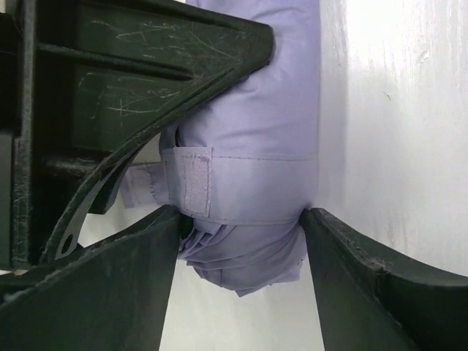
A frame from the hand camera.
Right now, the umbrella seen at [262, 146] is 3.7 cm from the gripper tips.
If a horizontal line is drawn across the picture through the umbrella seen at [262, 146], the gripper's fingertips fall below it.
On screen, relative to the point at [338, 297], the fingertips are higher.
